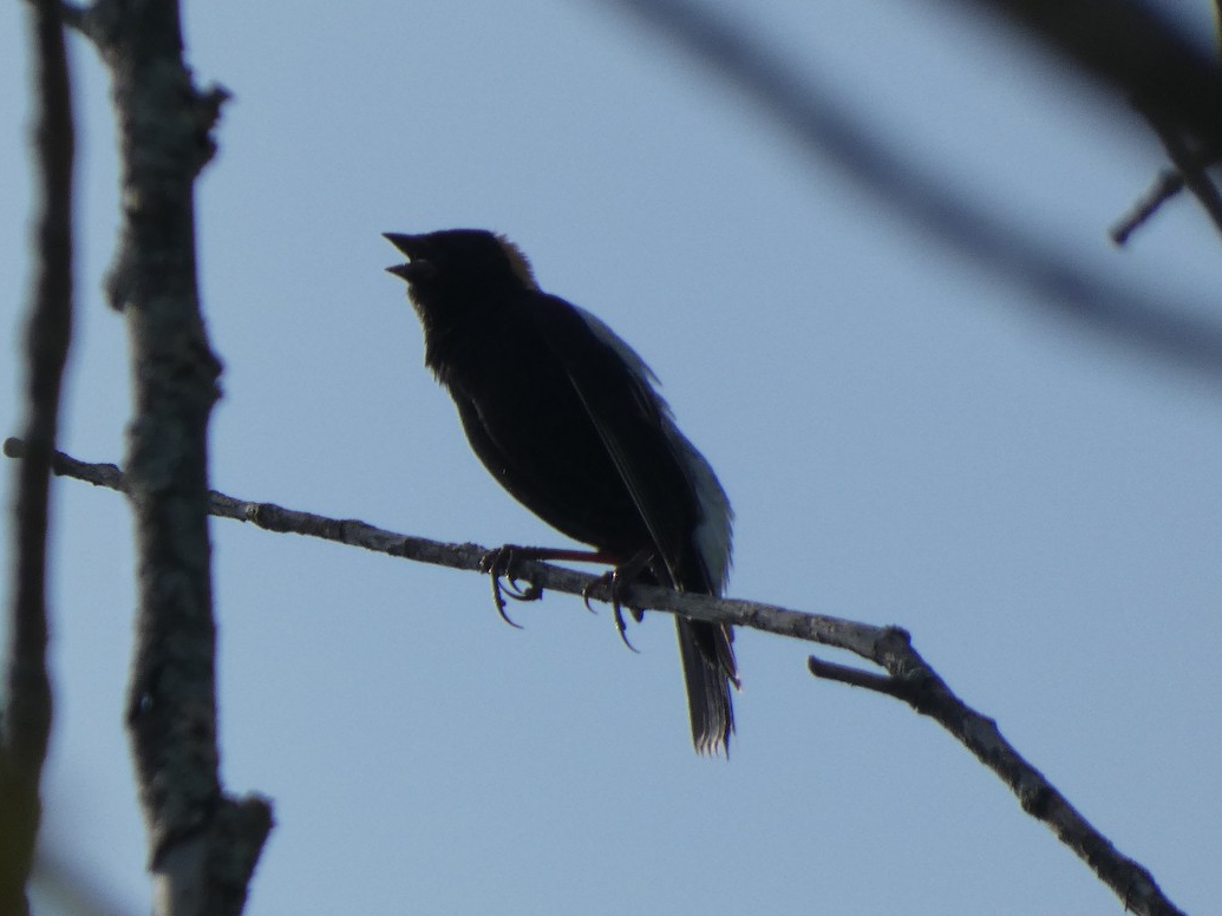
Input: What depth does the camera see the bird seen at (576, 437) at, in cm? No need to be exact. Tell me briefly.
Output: Roughly 71 cm.
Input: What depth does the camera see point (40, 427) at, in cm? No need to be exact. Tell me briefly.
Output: Roughly 34 cm.
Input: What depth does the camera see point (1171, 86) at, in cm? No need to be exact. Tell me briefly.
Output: Roughly 30 cm.
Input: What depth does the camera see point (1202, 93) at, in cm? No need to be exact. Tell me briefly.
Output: Roughly 30 cm.
